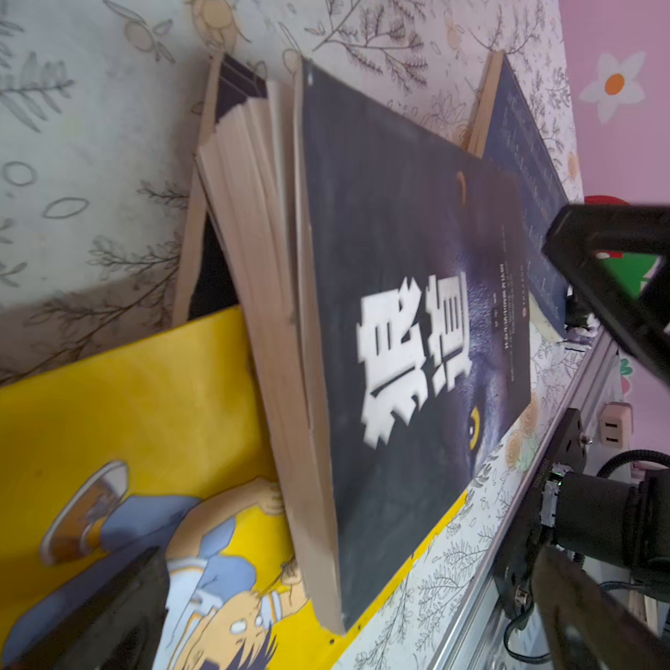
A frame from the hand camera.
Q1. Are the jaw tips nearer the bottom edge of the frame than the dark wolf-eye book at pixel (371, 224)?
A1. Yes.

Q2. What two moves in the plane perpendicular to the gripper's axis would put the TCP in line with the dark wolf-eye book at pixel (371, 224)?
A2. Right 0.7 centimetres, up 6.9 centimetres.

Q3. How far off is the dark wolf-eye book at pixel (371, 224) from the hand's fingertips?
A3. 8.9 centimetres.

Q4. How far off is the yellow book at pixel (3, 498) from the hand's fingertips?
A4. 7.6 centimetres.

